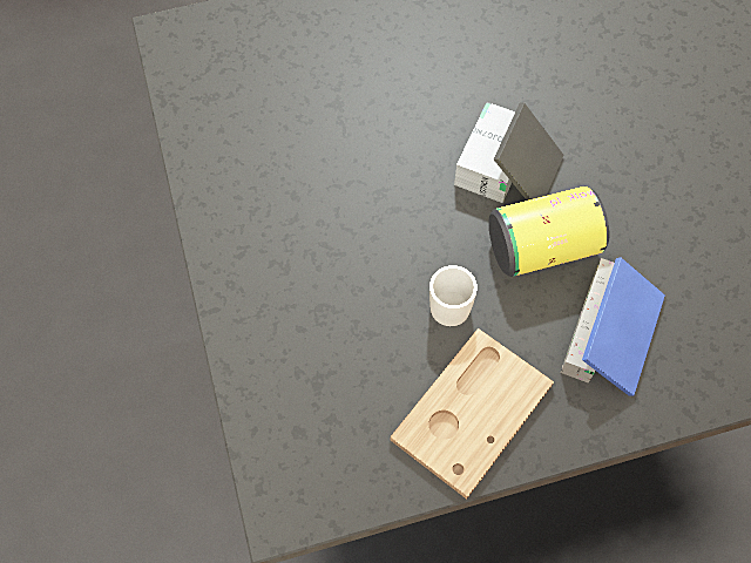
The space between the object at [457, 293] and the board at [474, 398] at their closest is 1.7cm.
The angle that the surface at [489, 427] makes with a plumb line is 90°.
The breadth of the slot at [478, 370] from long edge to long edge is 2.1cm.
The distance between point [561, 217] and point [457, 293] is 13.7cm.
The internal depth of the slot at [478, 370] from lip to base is 1.0cm.
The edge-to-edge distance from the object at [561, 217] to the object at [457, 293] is 4.2cm.
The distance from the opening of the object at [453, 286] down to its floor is 5.3cm.
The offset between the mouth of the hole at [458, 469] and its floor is 0.9cm.
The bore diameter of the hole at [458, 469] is 1.2cm.
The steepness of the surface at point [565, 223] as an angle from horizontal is 19°.
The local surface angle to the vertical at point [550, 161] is 40°.
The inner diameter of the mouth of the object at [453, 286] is 4.2cm.
